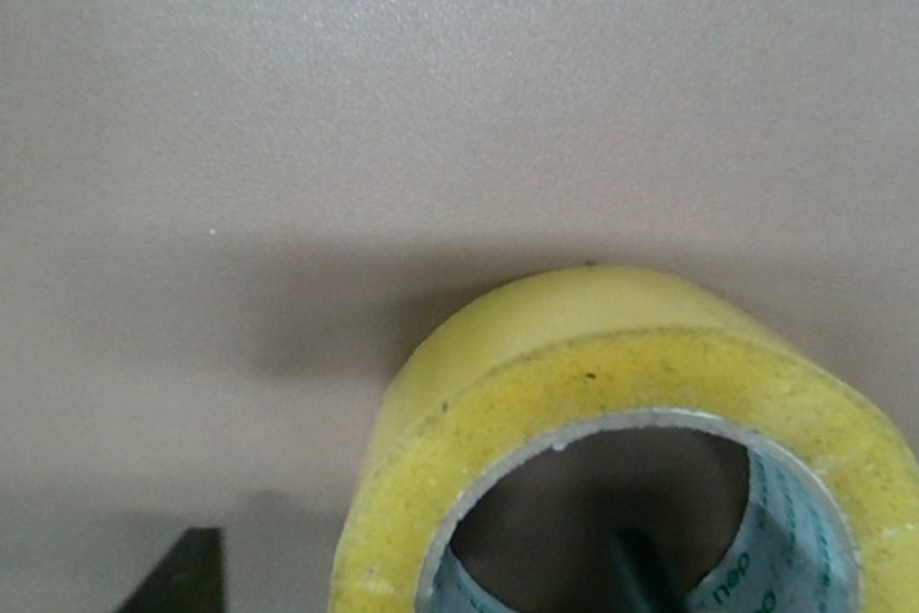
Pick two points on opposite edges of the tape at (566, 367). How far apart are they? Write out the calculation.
True size ≈ 9.3 cm
Edges: (343, 534), (902, 440)
Apparent size = √((902 - 343)² + (534 - 440)²) = 567 px
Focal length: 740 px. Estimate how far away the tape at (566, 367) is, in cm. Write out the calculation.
Depth = focal length · true size / apparent size = 740 · 9.3 / 567 = 12.1 cm
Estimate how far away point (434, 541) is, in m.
0.121
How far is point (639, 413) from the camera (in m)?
0.118
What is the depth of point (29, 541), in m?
0.175
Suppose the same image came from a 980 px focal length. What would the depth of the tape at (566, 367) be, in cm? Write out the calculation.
Depth = focal length · true size / apparent size = 980 · 9.3 / 567 = 16.1 cm
